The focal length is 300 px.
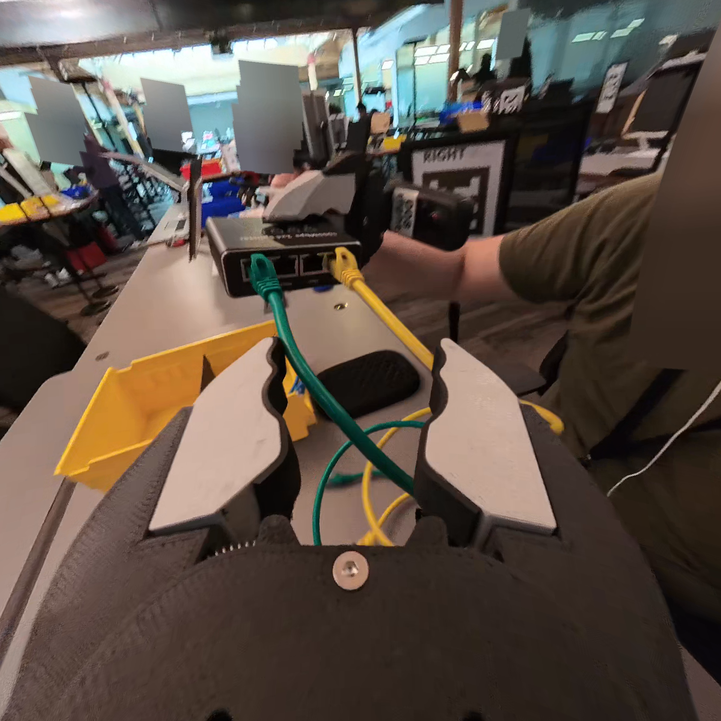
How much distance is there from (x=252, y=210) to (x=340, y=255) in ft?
6.300

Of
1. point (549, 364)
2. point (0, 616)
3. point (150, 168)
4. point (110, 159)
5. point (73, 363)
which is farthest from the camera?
point (110, 159)

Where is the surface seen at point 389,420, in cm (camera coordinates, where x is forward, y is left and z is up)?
(46.8, -4.5, -9.3)

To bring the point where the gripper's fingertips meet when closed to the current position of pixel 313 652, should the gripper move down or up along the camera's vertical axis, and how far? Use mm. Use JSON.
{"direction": "down", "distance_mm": 49}

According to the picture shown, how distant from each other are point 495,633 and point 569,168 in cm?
198.3

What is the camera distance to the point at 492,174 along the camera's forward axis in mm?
669

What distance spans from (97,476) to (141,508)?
41.6 cm

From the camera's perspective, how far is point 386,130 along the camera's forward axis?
4649 mm

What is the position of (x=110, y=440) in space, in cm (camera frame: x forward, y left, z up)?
(43.6, 36.0, -11.5)

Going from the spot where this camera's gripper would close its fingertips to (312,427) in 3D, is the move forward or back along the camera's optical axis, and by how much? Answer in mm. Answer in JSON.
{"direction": "forward", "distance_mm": 333}

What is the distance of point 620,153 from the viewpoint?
177.1 centimetres

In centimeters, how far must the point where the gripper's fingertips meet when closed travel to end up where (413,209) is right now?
19.0

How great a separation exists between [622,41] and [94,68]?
700.9 centimetres

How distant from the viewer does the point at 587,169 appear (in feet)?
5.561

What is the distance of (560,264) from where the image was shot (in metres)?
0.371

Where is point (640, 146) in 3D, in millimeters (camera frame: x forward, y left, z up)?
(1724, -1596, 1221)

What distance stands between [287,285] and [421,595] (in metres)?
0.173

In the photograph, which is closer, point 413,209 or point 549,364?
point 413,209

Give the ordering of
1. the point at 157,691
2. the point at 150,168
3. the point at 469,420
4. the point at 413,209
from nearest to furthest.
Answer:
the point at 157,691 < the point at 469,420 < the point at 413,209 < the point at 150,168

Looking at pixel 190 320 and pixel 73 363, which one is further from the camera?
pixel 73 363

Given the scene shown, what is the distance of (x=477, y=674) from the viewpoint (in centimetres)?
4.0

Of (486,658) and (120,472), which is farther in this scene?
(120,472)

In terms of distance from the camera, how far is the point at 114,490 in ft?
0.218

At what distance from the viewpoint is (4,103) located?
4.135 meters

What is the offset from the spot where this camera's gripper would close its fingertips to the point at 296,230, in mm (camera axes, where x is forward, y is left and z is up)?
(54, 41, 76)

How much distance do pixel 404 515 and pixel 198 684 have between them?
13.86 inches

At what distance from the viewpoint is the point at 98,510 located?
6.3cm
